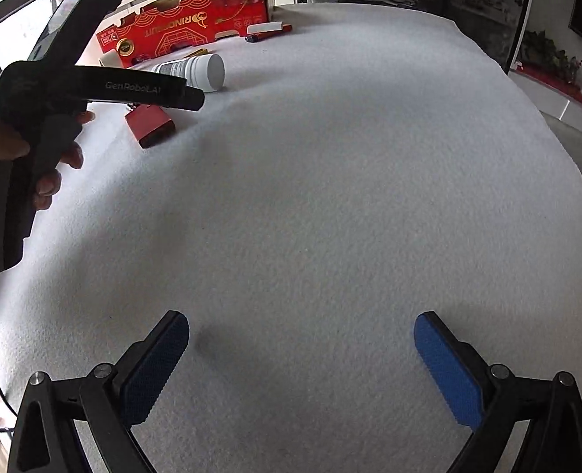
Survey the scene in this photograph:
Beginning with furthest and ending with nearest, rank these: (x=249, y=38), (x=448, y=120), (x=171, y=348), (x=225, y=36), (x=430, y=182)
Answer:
1. (x=225, y=36)
2. (x=249, y=38)
3. (x=448, y=120)
4. (x=430, y=182)
5. (x=171, y=348)

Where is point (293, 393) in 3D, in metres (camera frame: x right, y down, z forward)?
(0.001, 0.066, 0.100)

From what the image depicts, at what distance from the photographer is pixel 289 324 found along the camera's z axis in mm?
117

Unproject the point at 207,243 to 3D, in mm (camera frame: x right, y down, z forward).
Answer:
(-45, 4, 141)

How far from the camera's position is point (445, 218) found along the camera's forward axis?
13.7 cm

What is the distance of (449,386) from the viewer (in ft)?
0.236

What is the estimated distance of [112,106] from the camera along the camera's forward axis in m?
0.258

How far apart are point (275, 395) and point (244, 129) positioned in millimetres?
174

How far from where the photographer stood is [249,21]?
1.008 ft

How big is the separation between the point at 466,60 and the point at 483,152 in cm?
23.0

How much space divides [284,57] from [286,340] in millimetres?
291

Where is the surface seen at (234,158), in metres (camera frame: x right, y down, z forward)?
(-0.038, -0.052, 0.174)

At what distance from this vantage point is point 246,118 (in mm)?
199

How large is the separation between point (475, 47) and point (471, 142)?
33.9 centimetres

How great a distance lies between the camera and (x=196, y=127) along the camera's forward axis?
19.9 cm

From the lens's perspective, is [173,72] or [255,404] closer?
[255,404]

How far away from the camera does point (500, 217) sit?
0.440 ft

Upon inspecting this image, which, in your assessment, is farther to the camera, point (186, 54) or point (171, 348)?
point (186, 54)

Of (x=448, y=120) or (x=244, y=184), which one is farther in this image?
(x=448, y=120)

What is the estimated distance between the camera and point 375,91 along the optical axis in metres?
0.210

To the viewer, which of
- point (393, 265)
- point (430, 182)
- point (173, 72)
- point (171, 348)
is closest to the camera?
point (171, 348)

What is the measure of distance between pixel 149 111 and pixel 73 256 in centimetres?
14.5

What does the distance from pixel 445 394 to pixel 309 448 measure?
5.8cm
